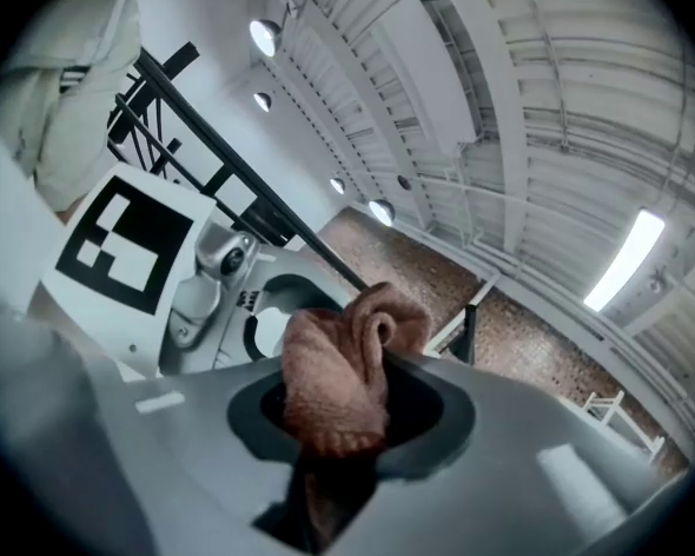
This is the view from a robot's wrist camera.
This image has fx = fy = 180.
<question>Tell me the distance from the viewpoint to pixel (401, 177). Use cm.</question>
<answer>238.1cm</answer>
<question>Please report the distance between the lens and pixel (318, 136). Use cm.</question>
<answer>445.2cm</answer>
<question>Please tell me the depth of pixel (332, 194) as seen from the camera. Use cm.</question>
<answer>580.4cm</answer>
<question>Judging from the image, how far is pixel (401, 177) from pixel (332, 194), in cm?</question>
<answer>392.6cm</answer>
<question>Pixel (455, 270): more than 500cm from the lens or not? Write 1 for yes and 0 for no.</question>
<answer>0</answer>
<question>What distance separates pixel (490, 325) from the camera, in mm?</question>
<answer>2065mm</answer>
